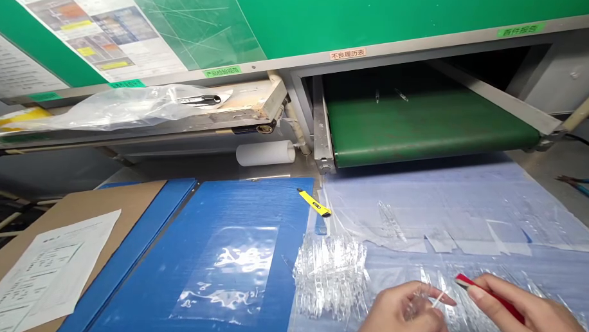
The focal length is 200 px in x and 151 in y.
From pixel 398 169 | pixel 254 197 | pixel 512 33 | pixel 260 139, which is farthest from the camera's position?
pixel 260 139

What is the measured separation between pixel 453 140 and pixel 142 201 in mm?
892

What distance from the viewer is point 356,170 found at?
22.06 inches

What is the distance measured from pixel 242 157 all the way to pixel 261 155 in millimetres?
62

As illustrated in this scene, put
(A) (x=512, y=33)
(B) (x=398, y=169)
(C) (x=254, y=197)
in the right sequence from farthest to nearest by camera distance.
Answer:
(C) (x=254, y=197) > (B) (x=398, y=169) > (A) (x=512, y=33)

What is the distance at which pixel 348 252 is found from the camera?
1.271 ft

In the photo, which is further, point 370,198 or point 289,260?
point 370,198

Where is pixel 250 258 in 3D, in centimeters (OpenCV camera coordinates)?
(-9.0, 25.0, 47.3)

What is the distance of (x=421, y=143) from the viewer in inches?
16.19

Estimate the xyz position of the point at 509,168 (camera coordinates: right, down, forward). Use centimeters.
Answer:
(54.3, 0.9, 45.7)

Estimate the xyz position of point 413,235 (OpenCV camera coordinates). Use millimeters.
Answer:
(236, 182, 403)

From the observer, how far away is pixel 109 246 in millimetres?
599

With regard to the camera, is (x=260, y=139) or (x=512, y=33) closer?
(x=512, y=33)

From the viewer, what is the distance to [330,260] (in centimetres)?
38.0

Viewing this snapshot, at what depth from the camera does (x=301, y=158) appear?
743mm

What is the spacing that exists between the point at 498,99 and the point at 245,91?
0.620 metres

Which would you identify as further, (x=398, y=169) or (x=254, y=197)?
(x=254, y=197)

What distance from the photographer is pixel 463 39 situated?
0.285 meters

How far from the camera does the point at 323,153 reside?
0.452 m

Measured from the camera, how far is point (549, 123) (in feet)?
1.082

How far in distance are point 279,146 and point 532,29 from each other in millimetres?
613

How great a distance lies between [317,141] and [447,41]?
0.352 metres

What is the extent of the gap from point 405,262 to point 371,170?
273 mm
